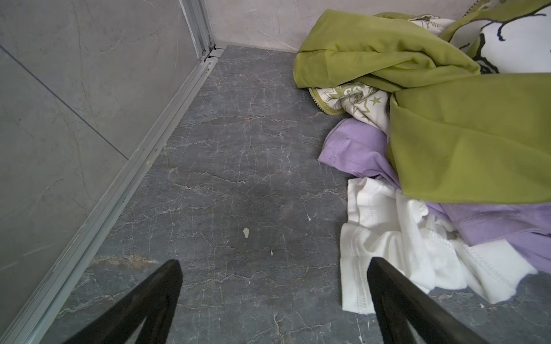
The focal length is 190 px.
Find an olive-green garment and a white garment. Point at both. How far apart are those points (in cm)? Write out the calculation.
Olive-green garment: at (471, 127), depth ~ 15.3 cm
White garment: at (391, 228), depth ~ 19.8 cm
Offset across the image ~ 9.7 cm
Depth offset = 19.8 - 15.3 = 4.5 cm
Distance = sqrt(offset across the image**2 + depth offset**2) = sqrt(9.7**2 + 4.5**2) = 10.7 cm
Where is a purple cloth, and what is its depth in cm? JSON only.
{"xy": [354, 145], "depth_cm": 23.3}
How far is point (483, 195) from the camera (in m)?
0.151
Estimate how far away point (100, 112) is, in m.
0.259
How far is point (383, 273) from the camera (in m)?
0.082
